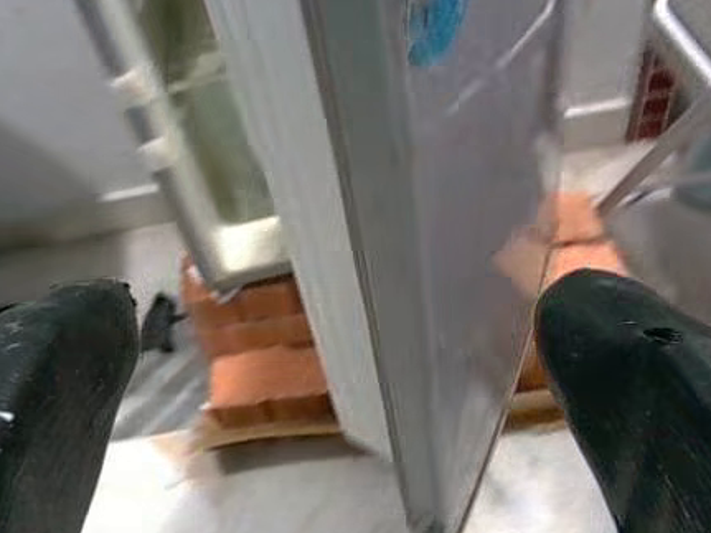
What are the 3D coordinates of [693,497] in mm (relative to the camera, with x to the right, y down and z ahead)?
(34, 23, 69)

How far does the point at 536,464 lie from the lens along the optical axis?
88.4 cm

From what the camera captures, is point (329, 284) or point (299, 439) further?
point (299, 439)

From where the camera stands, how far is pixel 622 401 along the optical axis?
8.1cm

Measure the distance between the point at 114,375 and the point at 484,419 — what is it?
0.622 meters

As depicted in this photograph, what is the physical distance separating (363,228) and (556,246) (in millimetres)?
572

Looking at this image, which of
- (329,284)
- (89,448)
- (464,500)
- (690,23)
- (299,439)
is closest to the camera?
(89,448)

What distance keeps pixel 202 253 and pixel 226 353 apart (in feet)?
0.697

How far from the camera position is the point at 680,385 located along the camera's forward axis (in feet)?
0.230

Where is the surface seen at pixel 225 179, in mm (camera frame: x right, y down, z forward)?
(-168, -113, 853)

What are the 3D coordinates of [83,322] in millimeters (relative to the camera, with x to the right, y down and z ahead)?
(-34, 7, 81)

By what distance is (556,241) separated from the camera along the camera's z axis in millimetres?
881

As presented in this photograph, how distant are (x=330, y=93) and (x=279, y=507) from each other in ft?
2.313

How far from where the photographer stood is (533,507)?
84.7 cm

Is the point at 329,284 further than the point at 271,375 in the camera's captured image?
No

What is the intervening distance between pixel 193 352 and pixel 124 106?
0.523 metres

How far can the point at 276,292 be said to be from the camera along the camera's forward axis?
2.966ft

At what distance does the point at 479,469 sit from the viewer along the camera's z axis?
2.291 feet

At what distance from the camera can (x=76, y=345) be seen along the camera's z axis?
0.077 m

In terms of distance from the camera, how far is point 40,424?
65 millimetres

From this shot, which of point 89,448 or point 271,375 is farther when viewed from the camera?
point 271,375

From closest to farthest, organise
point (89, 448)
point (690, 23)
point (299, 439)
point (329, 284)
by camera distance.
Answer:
1. point (89, 448)
2. point (329, 284)
3. point (690, 23)
4. point (299, 439)

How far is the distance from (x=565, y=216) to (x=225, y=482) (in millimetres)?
588
